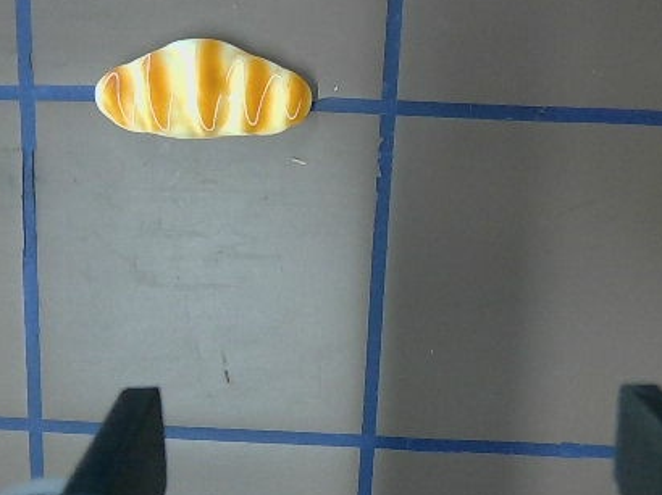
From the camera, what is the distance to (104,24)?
0.484 metres

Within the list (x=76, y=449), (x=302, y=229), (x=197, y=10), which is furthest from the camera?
(x=76, y=449)

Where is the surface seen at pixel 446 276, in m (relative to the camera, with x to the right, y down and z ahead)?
(0.079, 0.020, 0.517)

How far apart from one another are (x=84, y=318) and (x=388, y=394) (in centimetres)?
21.9

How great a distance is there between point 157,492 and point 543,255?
41.2 centimetres

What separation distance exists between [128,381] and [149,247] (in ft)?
0.327

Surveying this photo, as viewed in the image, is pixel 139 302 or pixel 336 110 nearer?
pixel 336 110

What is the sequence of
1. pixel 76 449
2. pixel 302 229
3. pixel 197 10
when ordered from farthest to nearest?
pixel 76 449
pixel 302 229
pixel 197 10

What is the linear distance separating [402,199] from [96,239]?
211mm

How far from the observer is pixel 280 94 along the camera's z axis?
0.472 meters

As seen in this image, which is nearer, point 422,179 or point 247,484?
point 422,179

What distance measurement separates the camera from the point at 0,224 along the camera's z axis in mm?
517

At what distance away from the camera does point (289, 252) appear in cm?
51.6

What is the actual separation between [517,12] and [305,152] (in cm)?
16.3

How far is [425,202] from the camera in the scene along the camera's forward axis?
0.506m

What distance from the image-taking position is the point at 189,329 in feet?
1.741

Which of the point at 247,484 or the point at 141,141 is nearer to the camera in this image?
the point at 141,141

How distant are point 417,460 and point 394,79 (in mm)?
270

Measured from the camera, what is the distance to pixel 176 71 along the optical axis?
0.463 meters

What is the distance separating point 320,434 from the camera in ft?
1.791

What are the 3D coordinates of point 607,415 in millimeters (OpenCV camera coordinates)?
(195, 118, 537)

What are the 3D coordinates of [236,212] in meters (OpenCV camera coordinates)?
(-0.064, -0.024, 0.510)

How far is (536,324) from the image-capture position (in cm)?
52.3
